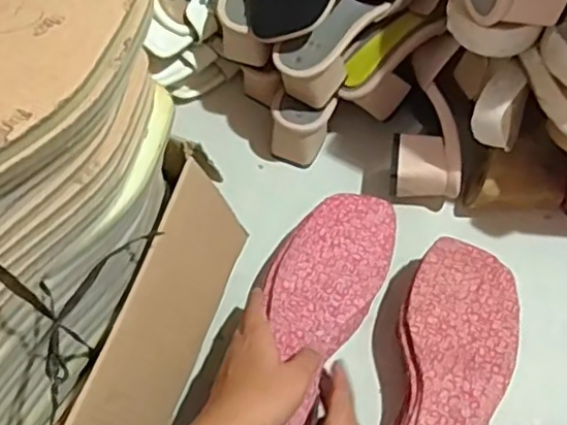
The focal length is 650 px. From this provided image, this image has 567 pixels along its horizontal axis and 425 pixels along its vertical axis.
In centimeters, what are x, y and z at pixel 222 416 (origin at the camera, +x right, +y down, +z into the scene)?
(-3.8, 13.2, 42.6)

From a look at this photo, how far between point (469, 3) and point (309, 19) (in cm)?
13.3

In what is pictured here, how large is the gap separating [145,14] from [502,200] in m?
0.41

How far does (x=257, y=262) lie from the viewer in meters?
0.61

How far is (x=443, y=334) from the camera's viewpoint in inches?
20.62

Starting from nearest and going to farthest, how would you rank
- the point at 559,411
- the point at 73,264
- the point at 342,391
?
the point at 73,264 < the point at 342,391 < the point at 559,411

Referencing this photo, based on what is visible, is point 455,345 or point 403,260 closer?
point 455,345

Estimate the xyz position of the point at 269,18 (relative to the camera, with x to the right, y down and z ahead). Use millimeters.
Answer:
(-11, -167, 557)

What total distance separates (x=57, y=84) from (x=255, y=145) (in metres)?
0.42

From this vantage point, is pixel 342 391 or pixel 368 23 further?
pixel 368 23

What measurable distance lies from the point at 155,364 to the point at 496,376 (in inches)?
10.38

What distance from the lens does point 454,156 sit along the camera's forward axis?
23.38 inches

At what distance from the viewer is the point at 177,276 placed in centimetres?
45.0

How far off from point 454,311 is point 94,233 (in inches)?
12.05

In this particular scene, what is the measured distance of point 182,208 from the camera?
444 mm

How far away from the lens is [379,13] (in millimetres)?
589

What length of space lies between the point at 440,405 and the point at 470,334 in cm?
6.3

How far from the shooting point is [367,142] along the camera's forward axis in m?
0.67

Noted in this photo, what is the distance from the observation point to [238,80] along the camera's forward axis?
2.311ft

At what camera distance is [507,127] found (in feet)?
1.72

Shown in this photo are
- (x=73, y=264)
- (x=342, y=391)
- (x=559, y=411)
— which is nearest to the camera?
(x=73, y=264)

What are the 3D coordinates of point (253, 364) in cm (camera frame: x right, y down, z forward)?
(-2.0, 10.6, 45.8)
